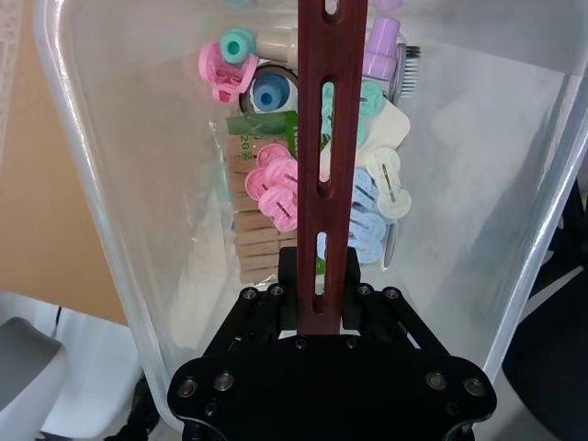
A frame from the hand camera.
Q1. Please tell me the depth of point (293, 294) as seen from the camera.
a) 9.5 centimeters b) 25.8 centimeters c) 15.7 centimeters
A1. c) 15.7 centimeters

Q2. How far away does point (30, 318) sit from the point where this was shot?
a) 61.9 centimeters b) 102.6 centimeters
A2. a) 61.9 centimeters

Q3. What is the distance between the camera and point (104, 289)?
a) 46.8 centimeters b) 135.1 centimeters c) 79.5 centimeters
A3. a) 46.8 centimeters

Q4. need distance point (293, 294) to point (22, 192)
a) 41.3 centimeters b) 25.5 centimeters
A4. a) 41.3 centimeters

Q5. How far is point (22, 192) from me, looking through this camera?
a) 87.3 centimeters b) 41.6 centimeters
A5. b) 41.6 centimeters

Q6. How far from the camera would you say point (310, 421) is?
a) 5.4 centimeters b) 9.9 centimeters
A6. b) 9.9 centimeters

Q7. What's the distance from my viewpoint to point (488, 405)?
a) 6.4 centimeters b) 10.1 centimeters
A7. b) 10.1 centimeters

